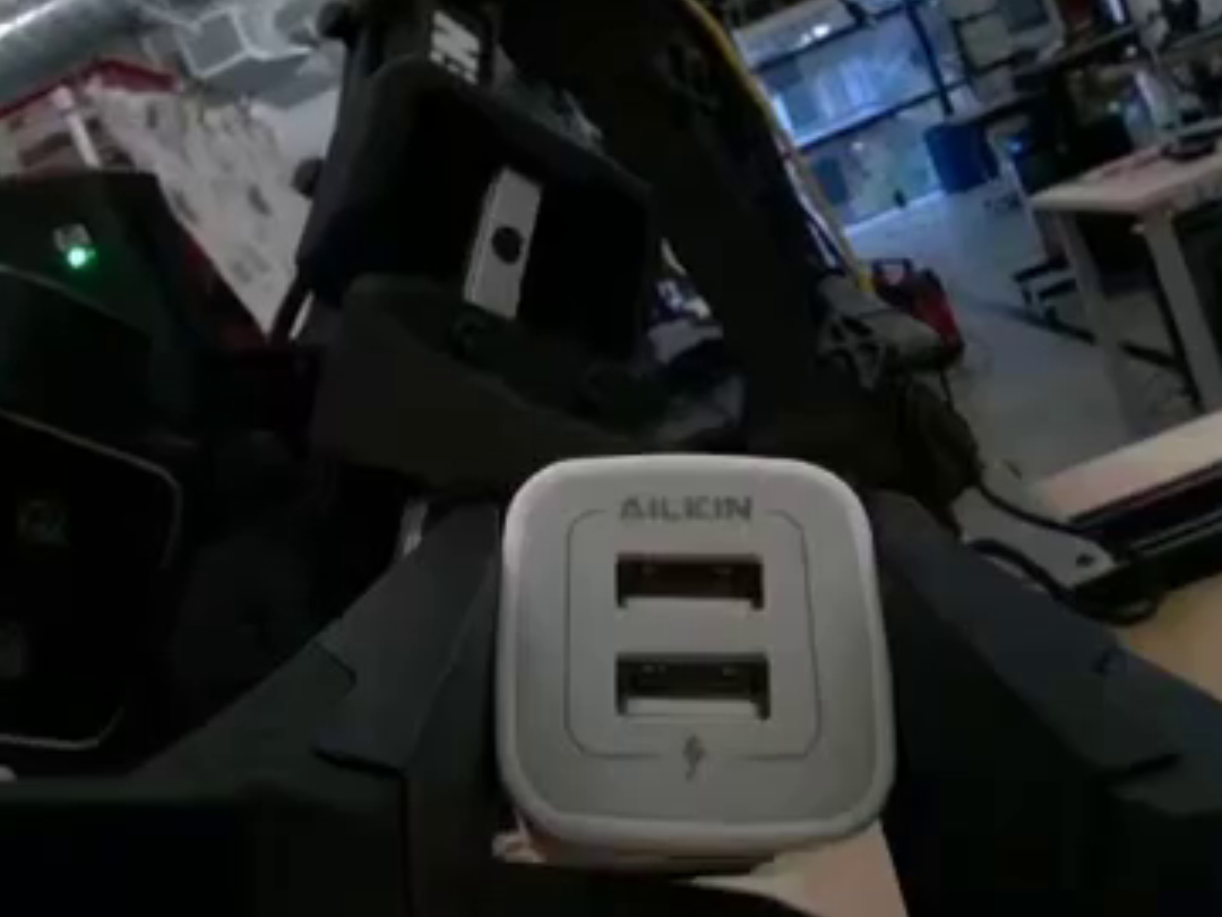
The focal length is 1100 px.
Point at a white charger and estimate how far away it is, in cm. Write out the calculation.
Pixel: (690, 687)
Edge pixels: (694, 456), (694, 857)
Size in the image = 857 - 456 = 401 px
Actual size ≈ 3.1 cm
Depth = focal length · actual size / size in the image = 1100 · 3.1 / 401 = 8.5 cm
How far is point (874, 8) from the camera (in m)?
4.809
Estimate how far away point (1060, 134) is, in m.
3.901
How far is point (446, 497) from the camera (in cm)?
17.0
